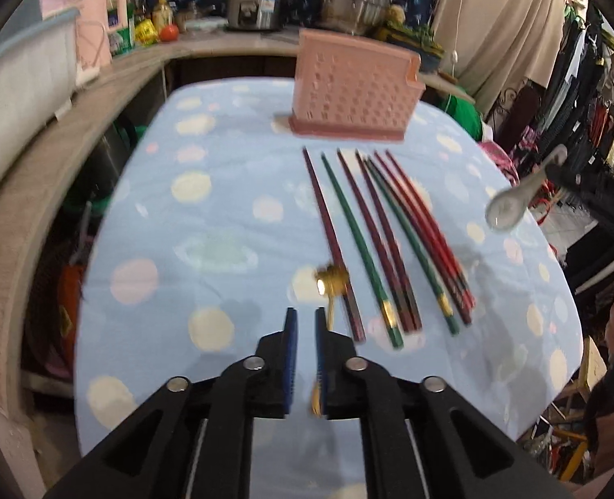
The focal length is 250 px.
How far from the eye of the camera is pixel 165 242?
202 mm

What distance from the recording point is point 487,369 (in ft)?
0.58

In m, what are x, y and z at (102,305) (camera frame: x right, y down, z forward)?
(-0.174, 0.048, 0.157)

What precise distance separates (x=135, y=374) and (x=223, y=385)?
0.447ft

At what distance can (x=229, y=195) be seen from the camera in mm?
242

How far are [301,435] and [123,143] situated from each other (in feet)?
2.19

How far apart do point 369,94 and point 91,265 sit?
0.38m

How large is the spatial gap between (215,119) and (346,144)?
19.7 centimetres

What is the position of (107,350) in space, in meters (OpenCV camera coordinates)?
(-0.156, 0.079, 0.140)

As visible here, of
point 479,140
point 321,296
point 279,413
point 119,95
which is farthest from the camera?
point 479,140

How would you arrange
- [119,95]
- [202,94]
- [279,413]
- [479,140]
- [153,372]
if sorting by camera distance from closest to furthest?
[279,413] < [153,372] < [119,95] < [202,94] < [479,140]

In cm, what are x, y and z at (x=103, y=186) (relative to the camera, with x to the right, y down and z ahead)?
(-44.4, -13.6, 40.4)

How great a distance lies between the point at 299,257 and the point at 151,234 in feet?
0.46

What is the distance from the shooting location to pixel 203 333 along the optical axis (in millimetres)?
167

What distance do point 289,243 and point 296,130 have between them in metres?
0.19

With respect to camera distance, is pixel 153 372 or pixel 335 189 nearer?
pixel 153 372

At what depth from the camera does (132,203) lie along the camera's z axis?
218mm

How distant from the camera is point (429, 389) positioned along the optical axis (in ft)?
0.20

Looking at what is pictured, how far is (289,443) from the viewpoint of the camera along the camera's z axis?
133mm

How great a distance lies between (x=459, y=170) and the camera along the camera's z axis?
0.35m

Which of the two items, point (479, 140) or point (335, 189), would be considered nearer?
point (335, 189)

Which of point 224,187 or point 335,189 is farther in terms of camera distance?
point 335,189

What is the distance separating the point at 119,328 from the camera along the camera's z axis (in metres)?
0.15
